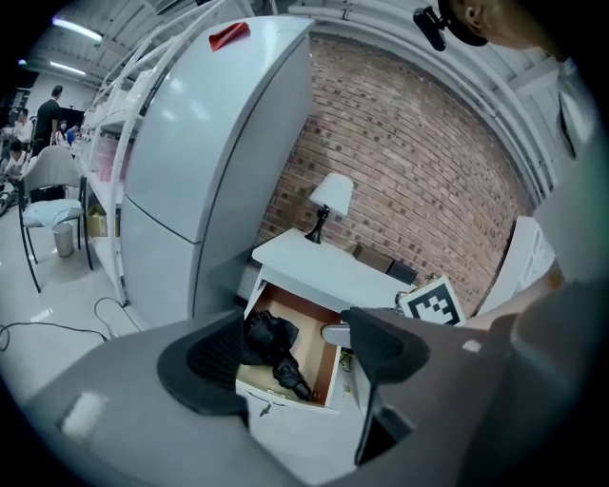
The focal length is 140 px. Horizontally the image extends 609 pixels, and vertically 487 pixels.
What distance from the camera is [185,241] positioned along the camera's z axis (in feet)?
1.12

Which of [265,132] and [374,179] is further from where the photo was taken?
[374,179]

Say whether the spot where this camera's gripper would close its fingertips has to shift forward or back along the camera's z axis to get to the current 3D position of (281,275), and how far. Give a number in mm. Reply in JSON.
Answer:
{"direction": "forward", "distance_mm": 289}

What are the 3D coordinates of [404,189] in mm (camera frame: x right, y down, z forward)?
(666, -345, 798)

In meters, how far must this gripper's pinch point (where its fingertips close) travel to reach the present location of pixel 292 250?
0.39

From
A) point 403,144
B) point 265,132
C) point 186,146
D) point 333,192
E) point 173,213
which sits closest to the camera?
point 186,146

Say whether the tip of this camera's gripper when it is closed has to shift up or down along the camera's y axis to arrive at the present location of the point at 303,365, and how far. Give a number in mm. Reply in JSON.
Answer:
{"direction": "down", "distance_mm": 340}

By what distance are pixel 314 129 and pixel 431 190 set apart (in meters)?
0.90

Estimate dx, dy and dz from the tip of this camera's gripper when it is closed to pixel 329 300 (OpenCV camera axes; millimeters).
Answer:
(69, 116, 288)

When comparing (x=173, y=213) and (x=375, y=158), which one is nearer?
(x=173, y=213)

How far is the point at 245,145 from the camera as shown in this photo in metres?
0.37

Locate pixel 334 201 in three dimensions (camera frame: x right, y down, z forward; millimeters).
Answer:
(145, -192, 650)

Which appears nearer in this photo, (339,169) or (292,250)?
(292,250)

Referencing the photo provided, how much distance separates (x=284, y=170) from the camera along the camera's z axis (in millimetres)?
855

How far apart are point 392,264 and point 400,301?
29.49 inches

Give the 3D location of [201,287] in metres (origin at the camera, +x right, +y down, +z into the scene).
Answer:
(-0.387, 0.174, 0.465)

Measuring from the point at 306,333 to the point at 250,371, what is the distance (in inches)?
8.82

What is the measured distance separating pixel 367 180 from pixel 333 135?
36.1cm

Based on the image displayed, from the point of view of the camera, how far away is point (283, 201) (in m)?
0.89

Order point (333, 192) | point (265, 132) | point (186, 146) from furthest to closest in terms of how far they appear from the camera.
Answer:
point (333, 192)
point (265, 132)
point (186, 146)

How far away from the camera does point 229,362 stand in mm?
63

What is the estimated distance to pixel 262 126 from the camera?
0.39 meters

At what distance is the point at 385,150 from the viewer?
763 mm

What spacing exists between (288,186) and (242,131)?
56.5 centimetres

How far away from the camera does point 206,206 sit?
0.33 meters

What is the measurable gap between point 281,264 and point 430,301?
0.30 metres

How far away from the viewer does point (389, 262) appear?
0.76 meters
